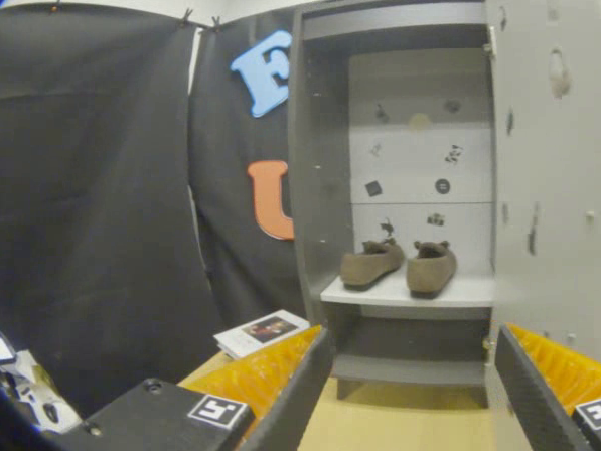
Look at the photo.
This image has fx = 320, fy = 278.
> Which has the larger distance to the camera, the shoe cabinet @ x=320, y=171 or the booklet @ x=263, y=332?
The booklet is the more distant one.
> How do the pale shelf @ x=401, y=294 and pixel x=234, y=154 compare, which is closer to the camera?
The pale shelf @ x=401, y=294 is nearer the lens.
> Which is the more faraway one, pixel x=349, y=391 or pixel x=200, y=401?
That's pixel x=349, y=391.
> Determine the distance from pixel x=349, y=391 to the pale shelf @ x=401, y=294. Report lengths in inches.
About 15.1 in apart.
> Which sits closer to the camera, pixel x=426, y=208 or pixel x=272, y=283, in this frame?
Pixel x=426, y=208 is in front.
